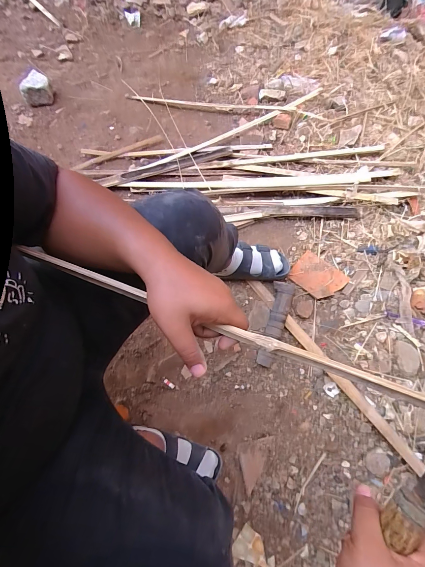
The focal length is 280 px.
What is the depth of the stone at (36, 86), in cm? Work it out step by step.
Endpoints: (34, 69), (34, 107)
True span ≈ 15.1 cm
Apparent span = 107 - 69 = 38 px
Distance = focal length * true span / apparent span = 280 * 15.1 / 38 = 111.3 cm
